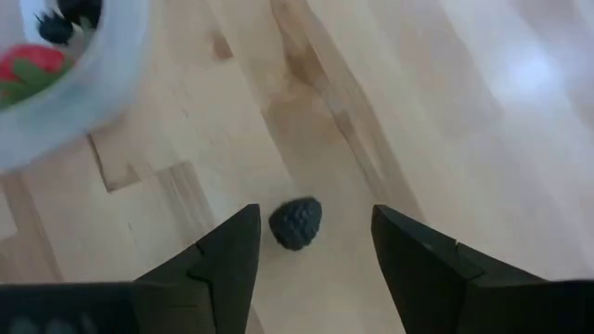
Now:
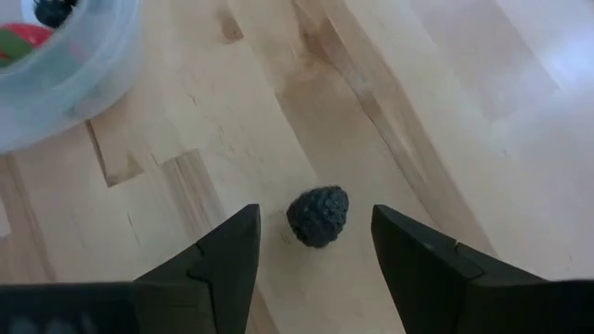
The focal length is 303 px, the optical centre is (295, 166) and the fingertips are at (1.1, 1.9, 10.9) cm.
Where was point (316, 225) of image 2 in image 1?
[293, 232]
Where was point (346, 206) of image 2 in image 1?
[320, 215]
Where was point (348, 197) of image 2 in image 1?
[321, 206]
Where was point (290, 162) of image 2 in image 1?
[273, 174]
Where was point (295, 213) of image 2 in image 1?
[276, 221]
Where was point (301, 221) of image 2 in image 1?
[281, 228]
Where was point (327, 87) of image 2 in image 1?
[307, 106]
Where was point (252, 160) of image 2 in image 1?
[239, 172]
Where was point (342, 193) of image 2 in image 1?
[317, 204]
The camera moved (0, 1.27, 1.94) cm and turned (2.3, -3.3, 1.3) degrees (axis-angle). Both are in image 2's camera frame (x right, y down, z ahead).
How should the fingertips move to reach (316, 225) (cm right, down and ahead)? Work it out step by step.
Match in image 1: (293, 232)
Lens distortion: small
Corrected for the turn = (293, 232) rotated by (-2.3, 3.3, -1.3) degrees = (312, 245)
Disparity in y = 245 − 225 = 20 px
Pixels from centre = 245 − 166 = 79 px
Depth = (focal length × move down − pixels from centre × move ahead) ÷ disparity = (303 × 1.27 − 79 × 1.94) ÷ 20 = (384.81 − 153.26) ÷ 20 = 231.55 ÷ 20 = 11.6 cm
Right of the camera = (x − centre x) × depth ÷ focal length = (316 − 295) × 11.6 ÷ 303 = 0.8 cm
Down from the camera = (y − centre y) × depth ÷ focal length = (225 − 166) × 11.6 ÷ 303 = 2.3 cm
From the fingertips = (right, down, depth) − fingertips = (0.8, 2.3, 11.6) − (1.1, 1.9, 10.9) = (-0.3, 0.4, 0.7) cm
If I closed now, would that point be between the fingertips? yes
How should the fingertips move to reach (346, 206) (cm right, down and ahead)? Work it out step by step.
Match in image 1: (320, 215)
Lens distortion: small
Corrected for the turn = (320, 215) rotated by (-2.3, 3.3, -1.3) degrees = (339, 227)
Disparity in y = 227 − 206 = 21 px
Pixels from centre = 227 − 166 = 61 px
Depth = (focal length × move down − pixels from centre × move ahead) ÷ disparity = (303 × 1.27 − 61 × 1.94) ÷ 21 = (384.81 − 118.34) ÷ 21 = 266.47 ÷ 21 = 12.7 cm
Right of the camera = (x − centre x) × depth ÷ focal length = (346 − 295) × 12.7 ÷ 303 = 2.1 cm
Down from the camera = (y − centre y) × depth ÷ focal length = (206 − 166) × 12.7 ÷ 303 = 1.7 cm
From the fingertips = (right, down, depth) − fingertips = (2.1, 1.7, 12.7) − (1.1, 1.9, 10.9) = (1.0, -0.2, 1.8) cm
If I closed now, would that point be between the fingertips? no
